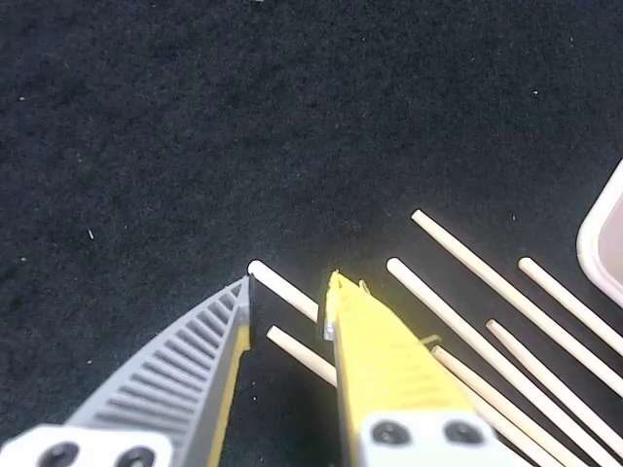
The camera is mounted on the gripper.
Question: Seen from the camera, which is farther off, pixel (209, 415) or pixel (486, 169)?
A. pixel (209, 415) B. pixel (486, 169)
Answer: B.

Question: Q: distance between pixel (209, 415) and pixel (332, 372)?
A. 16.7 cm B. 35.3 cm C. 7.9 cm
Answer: C.

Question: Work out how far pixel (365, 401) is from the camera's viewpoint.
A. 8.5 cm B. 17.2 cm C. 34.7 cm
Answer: A.

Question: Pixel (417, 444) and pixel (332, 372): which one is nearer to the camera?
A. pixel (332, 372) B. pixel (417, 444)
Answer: B.

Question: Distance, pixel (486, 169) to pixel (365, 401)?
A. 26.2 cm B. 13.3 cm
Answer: B.

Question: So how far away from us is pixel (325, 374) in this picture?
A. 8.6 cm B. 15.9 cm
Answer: B.

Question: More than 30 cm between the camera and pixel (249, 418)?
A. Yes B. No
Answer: B.

